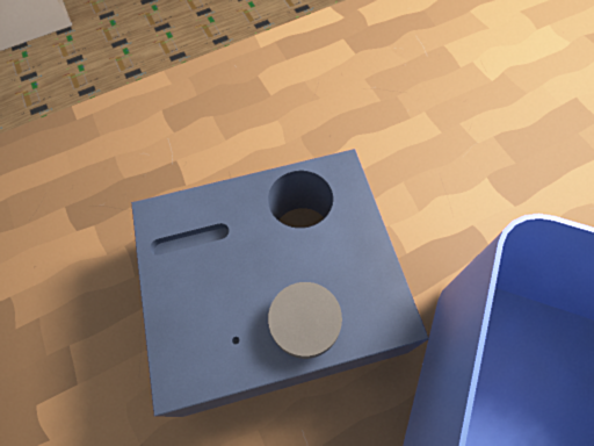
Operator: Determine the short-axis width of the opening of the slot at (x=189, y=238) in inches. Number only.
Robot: 0.4
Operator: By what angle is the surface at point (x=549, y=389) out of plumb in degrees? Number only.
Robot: 90
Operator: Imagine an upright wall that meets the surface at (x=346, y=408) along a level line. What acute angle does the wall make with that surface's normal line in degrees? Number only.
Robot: 0
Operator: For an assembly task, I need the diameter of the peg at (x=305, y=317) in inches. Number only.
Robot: 1.5
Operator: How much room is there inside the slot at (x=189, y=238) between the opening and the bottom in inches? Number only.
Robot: 0.3
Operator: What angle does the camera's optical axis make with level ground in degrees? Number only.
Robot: 65
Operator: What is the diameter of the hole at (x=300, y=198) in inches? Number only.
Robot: 1.6
